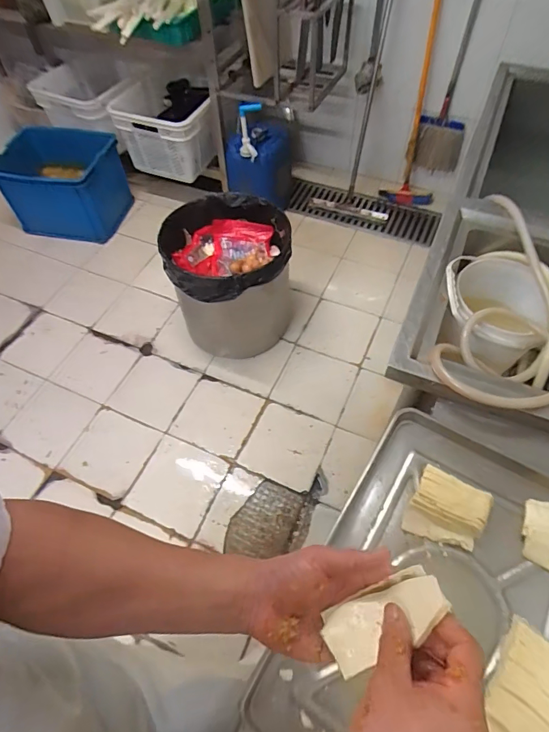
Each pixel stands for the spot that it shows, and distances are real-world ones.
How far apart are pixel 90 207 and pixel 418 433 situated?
70.40 inches

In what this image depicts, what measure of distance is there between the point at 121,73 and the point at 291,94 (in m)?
0.80

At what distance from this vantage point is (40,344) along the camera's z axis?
5.944 feet

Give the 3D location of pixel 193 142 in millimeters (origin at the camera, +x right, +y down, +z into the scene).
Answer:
(-360, -998, 1888)

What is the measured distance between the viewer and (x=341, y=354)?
182.8cm

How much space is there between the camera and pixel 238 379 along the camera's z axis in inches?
67.94

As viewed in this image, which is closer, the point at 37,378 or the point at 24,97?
the point at 37,378

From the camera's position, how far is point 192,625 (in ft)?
1.32

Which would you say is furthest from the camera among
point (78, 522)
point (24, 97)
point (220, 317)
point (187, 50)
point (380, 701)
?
point (24, 97)

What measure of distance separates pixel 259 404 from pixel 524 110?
4.392 ft

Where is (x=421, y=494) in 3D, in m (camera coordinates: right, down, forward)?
(0.250, 0.218, 0.716)

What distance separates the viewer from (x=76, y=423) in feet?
5.41

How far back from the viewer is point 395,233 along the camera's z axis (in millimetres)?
2280

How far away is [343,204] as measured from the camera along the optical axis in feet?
7.47

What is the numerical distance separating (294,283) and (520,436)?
129.1cm

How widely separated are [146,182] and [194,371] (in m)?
1.23

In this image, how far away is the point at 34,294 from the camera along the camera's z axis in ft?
6.32

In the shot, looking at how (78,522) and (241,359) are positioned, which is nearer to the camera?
(78,522)

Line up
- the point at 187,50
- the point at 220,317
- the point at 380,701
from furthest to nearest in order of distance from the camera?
the point at 187,50
the point at 220,317
the point at 380,701

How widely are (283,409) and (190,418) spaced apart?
1.205 feet

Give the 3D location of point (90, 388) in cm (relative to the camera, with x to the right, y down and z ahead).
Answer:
(-75.4, 9.2, 173.0)

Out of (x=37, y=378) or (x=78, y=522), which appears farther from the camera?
(x=37, y=378)

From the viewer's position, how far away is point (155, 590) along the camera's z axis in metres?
0.40
